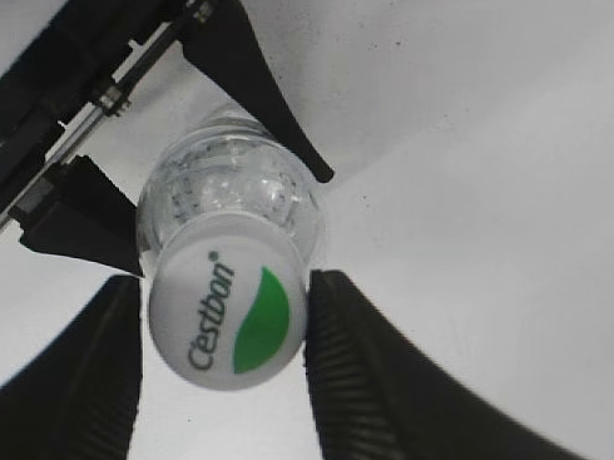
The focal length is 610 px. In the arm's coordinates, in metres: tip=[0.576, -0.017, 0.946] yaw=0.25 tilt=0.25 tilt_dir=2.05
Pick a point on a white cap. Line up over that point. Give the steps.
White cap: at (226, 320)
Spot straight below the gripper: (225, 319)
Error right in the image ≈ 0.000 m
Error up in the image ≈ 0.004 m
Image right, in the arm's axes = (cos(yaw), sin(yaw)) = (cos(0.25), sin(0.25)) = (0.969, 0.247)
Image up, in the arm's axes = (-sin(yaw), cos(yaw)) = (-0.247, 0.969)
Move = error right × image right + error up × image up = 0.000 × (0.969, 0.247) + 0.004 × (-0.247, 0.969) = (-0.001, 0.004) m
New position = tip + move = (0.576, -0.017) + (-0.001, 0.004) = (0.575, -0.013) m
Length of the move = √((-0.001)² + 0.004²) = 0.004 m
Lined up before moving (within 0.02 m)? 0.004 < 0.02, so yes
